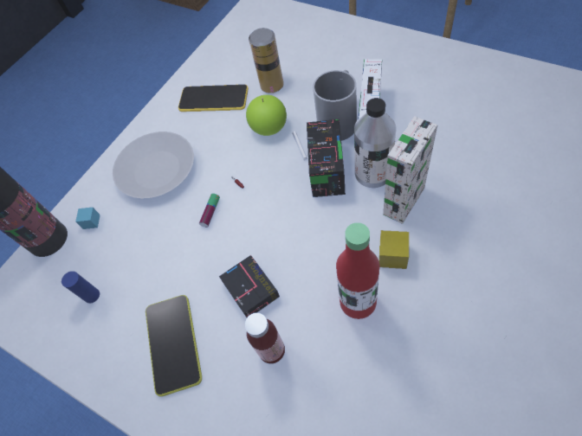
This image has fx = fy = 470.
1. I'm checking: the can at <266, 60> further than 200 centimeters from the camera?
no
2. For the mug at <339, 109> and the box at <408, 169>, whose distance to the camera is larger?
the mug
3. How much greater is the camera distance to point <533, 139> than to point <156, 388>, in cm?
15.7 centimeters
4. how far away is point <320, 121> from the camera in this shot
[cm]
87.1 centimeters
